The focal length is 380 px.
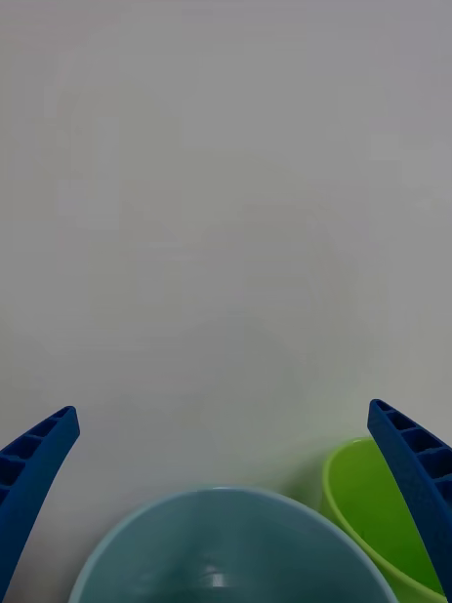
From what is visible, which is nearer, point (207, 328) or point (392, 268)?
point (207, 328)

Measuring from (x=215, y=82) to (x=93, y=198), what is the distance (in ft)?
0.36

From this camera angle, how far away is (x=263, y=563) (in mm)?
254

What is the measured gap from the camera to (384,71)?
289mm

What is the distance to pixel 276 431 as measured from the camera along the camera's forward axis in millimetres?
302

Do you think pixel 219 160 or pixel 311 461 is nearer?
pixel 219 160

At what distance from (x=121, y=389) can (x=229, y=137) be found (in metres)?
0.18

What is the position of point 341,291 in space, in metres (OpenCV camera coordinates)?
(0.090, -0.008, 0.298)

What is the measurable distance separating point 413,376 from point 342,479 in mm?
126

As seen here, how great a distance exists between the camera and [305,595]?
239mm

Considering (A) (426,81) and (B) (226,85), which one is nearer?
(B) (226,85)

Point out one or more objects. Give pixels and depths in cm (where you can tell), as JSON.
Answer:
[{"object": "light blue bin", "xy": [140, 528], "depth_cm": 23.4}, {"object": "small silvery glint", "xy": [217, 578]}]

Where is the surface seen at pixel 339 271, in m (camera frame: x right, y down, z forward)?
(0.087, -0.023, 0.294)

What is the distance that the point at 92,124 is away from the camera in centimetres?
22.5

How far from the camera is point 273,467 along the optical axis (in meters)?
0.31

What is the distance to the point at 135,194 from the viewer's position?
237 mm

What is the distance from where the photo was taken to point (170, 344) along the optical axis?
24.8 cm

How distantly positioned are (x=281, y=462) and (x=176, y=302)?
0.17m
